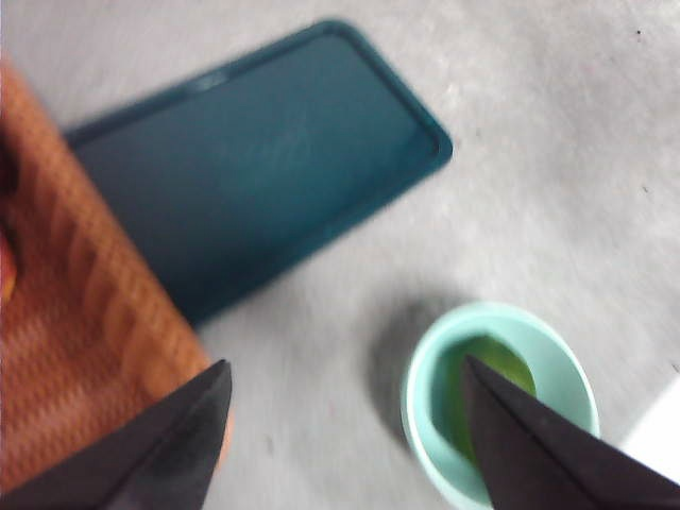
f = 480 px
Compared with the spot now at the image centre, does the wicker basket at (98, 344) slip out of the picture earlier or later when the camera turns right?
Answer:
Earlier
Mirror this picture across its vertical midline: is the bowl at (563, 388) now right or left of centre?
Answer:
Left
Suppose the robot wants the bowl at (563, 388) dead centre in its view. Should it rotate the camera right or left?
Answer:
Right
